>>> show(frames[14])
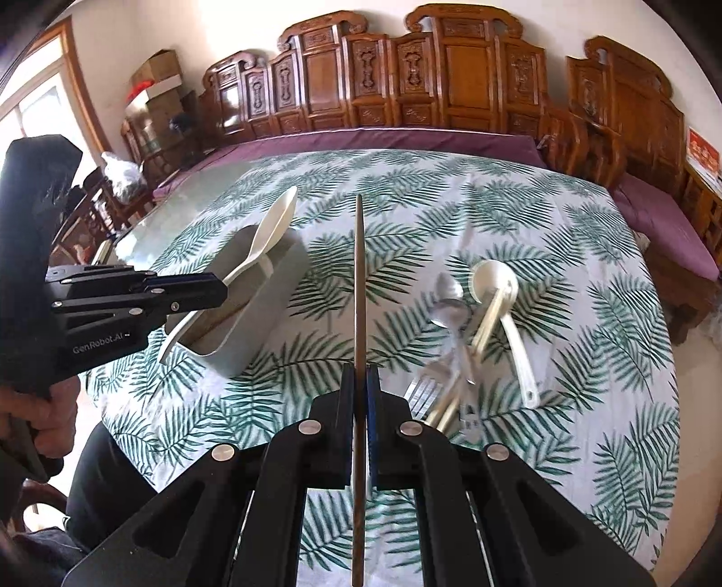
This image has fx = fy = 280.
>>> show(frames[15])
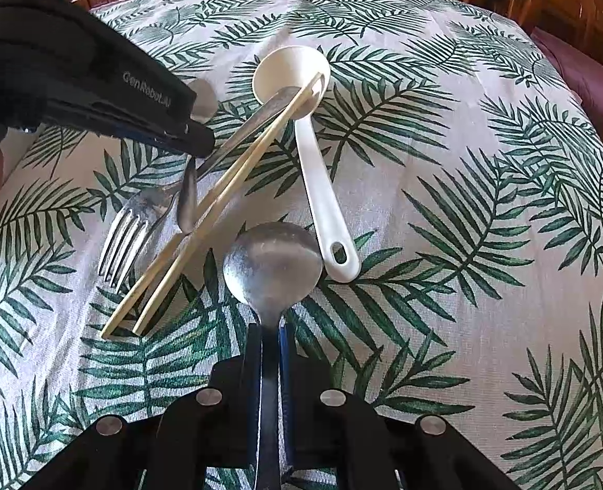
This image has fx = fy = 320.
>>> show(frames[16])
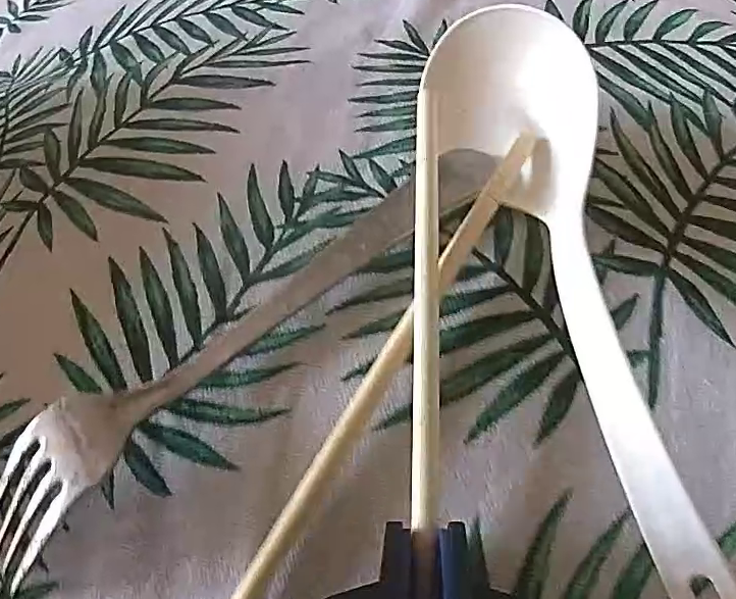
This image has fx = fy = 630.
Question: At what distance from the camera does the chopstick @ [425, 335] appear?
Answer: About 0.139 m

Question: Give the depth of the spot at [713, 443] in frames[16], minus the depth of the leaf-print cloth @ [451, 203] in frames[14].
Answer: -0.305 m

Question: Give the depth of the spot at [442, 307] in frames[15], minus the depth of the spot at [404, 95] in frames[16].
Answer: -0.070 m

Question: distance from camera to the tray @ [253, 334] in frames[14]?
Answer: About 0.296 m

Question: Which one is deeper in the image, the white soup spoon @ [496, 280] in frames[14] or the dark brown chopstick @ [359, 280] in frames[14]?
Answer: The white soup spoon

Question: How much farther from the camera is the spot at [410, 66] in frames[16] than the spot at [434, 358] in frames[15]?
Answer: 0.090 m

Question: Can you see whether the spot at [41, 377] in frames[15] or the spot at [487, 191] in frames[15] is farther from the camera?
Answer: The spot at [487, 191] in frames[15]

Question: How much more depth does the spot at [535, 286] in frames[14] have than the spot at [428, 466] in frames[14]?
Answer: About 0.234 m

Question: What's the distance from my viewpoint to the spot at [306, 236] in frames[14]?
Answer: About 0.432 m

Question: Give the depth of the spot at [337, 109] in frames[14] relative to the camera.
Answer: About 1.140 m

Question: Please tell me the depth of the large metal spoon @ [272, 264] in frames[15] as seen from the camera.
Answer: About 0.133 m

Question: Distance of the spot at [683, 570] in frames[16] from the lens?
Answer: About 0.106 m

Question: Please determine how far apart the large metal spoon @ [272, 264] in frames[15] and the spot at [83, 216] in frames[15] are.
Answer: About 0.130 m

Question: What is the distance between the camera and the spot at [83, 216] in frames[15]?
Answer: About 0.166 m

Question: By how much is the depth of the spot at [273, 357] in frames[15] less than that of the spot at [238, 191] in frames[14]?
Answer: 0.516 m

